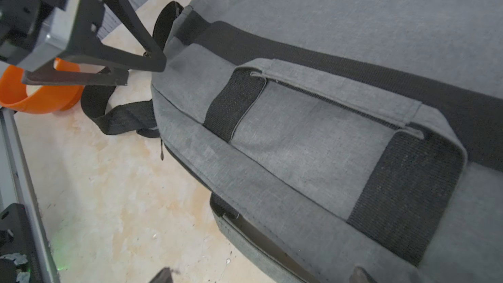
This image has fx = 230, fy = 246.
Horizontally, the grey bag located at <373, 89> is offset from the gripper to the right.
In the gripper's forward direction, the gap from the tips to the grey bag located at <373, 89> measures 7.5 centimeters.
